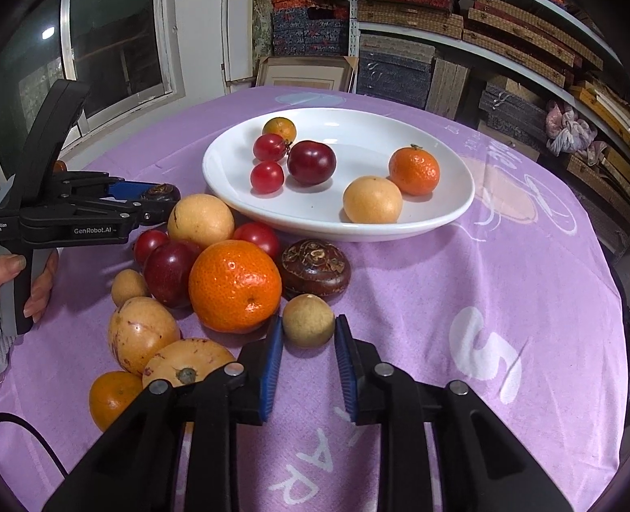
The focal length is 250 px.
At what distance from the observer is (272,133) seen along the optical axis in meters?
0.227

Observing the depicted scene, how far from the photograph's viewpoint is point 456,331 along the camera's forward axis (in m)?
0.128

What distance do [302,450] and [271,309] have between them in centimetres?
7.2

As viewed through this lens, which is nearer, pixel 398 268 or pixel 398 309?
pixel 398 309

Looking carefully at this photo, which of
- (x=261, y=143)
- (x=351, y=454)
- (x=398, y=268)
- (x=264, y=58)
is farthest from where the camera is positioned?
(x=264, y=58)

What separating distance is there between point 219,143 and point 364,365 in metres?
0.241

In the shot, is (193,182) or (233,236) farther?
(193,182)

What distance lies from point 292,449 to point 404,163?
215mm

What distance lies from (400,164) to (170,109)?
1376mm

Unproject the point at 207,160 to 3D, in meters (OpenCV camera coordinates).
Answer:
(-0.095, -0.085, 0.194)

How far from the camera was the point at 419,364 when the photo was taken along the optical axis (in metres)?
0.119

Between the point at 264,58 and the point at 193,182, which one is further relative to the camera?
the point at 264,58

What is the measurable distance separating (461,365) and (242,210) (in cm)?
15.9

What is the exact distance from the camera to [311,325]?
0.113m

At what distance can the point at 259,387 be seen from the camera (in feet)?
0.226

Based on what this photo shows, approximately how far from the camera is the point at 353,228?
0.134 metres

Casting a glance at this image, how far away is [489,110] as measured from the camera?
80.2cm

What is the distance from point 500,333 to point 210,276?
0.181m

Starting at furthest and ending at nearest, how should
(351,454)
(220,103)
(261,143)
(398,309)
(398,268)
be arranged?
1. (220,103)
2. (261,143)
3. (398,268)
4. (398,309)
5. (351,454)

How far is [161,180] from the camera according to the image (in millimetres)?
249

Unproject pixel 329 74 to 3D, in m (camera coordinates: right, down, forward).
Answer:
(0.085, -0.975, 1.073)

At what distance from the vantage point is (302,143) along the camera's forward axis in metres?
0.192

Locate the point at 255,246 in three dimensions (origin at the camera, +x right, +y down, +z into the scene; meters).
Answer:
(-0.029, -0.005, 0.120)
